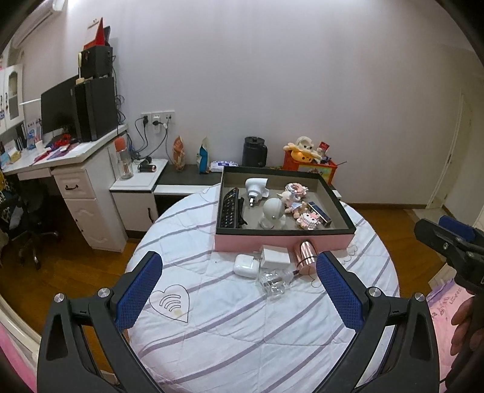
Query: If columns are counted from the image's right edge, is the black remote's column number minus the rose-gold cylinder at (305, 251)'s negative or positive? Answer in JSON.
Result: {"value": "positive"}
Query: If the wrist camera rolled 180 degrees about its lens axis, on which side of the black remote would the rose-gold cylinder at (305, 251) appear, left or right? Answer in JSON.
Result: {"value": "left"}
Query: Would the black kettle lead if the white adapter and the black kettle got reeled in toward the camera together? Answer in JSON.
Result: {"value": "no"}
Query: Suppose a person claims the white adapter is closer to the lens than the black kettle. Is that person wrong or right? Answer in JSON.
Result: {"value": "right"}
